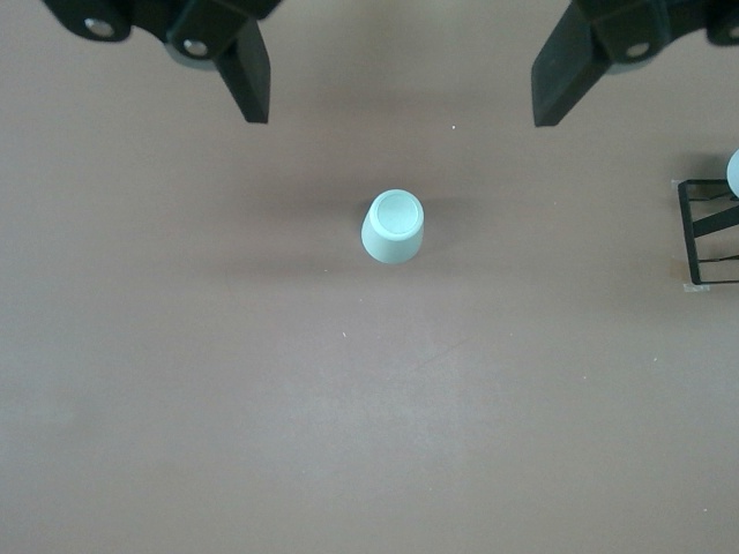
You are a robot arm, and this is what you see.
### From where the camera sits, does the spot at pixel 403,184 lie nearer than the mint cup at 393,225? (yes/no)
No.

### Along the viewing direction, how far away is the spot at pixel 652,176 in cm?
56.2

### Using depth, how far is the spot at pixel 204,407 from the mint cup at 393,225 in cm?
30.0

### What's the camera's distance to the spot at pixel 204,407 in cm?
51.3

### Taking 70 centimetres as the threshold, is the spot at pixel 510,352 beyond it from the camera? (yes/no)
No.

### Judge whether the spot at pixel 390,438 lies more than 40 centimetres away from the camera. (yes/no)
Yes.

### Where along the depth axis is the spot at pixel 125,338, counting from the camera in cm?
52.6

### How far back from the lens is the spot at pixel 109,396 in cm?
51.5

